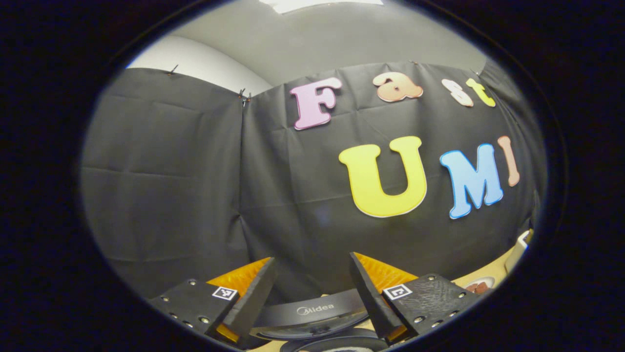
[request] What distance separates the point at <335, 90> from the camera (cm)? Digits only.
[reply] 76.1
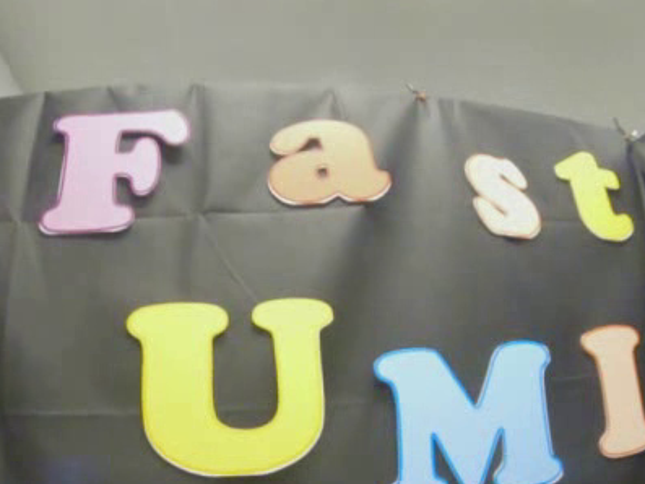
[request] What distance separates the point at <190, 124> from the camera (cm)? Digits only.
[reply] 117.9
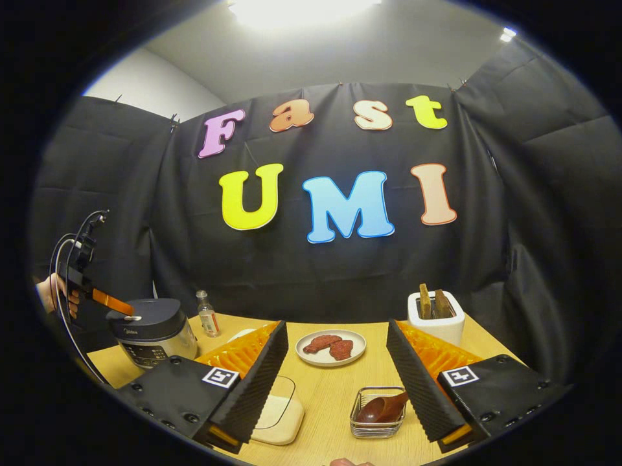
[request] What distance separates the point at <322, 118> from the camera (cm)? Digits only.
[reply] 88.4
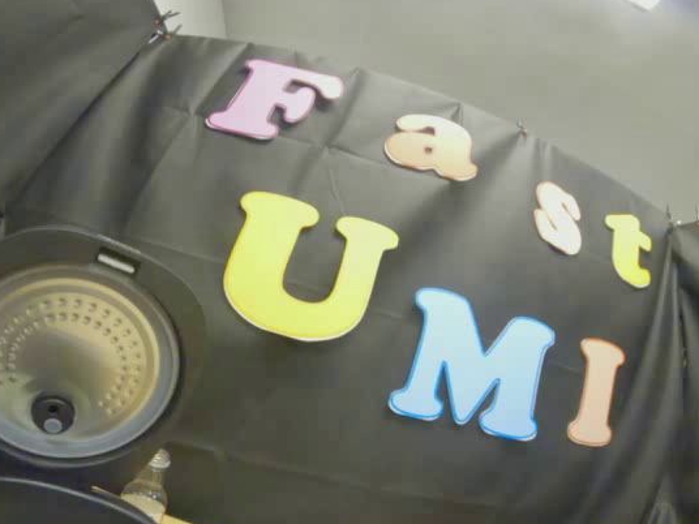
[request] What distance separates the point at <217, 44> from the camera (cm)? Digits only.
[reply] 116.4
